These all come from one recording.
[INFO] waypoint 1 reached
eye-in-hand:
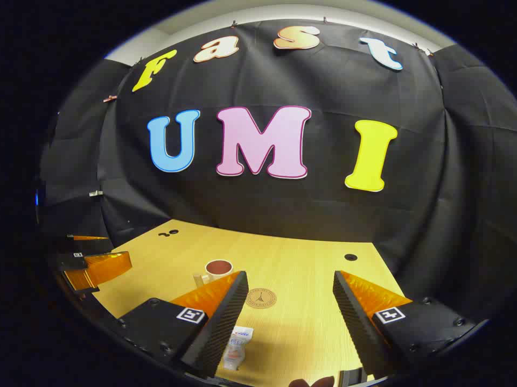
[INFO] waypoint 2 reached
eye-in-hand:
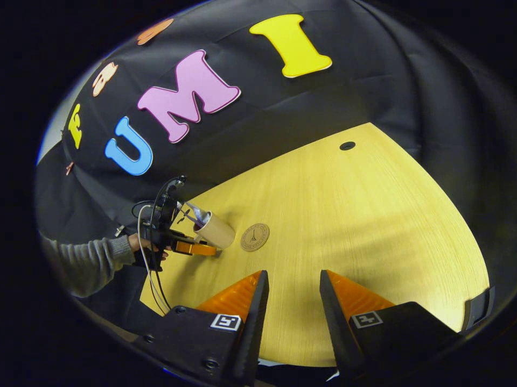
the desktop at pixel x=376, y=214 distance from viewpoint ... 10 inches
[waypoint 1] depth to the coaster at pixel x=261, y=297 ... 15 inches
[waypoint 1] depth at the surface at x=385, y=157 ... 19 inches
